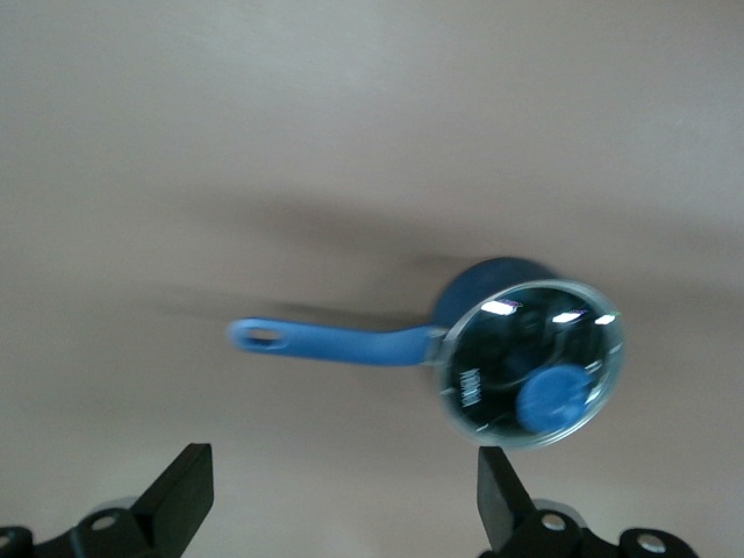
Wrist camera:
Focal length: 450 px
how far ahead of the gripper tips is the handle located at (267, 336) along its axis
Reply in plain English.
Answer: Depth-wise, along the approach, the handle located at (267, 336) lies in front of the fingers by 8.2 inches.
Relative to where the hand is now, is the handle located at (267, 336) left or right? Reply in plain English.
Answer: The lateral correction needed for the handle located at (267, 336) is to the left.
